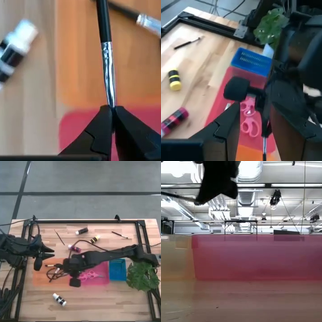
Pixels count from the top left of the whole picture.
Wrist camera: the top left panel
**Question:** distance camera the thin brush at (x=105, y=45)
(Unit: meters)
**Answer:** I'd say 0.10 meters.

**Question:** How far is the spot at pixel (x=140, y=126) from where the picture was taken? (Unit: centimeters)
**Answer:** 8 centimeters or so.

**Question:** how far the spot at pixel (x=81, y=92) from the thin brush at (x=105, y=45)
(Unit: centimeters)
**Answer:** 16 centimeters

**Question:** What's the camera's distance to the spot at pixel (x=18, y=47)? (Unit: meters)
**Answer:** Roughly 0.25 meters.

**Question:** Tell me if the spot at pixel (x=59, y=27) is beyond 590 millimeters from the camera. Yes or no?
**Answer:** No

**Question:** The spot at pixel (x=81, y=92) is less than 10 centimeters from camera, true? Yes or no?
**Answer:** No

